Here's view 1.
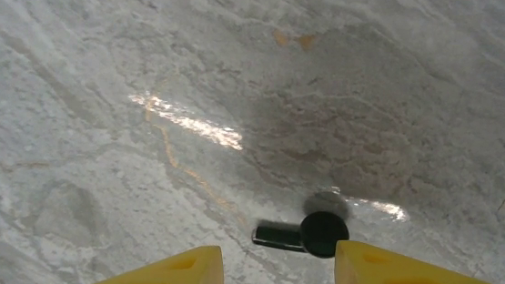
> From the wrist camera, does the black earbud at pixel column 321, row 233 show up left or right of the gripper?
Relative to the end effector, the black earbud at pixel column 321, row 233 falls on the right.
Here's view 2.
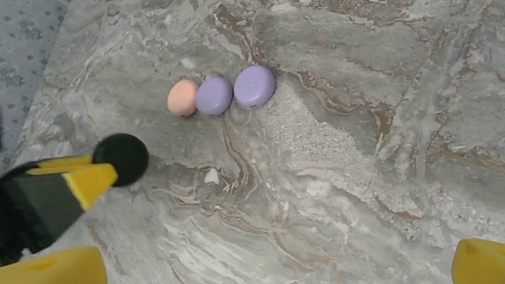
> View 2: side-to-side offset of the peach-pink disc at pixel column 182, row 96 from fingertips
The TCP must translate sideways to align with the peach-pink disc at pixel column 182, row 96, by 4.6 inches to the left.
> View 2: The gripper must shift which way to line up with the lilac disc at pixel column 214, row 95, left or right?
With respect to the fingers, the lilac disc at pixel column 214, row 95 is located on the left.
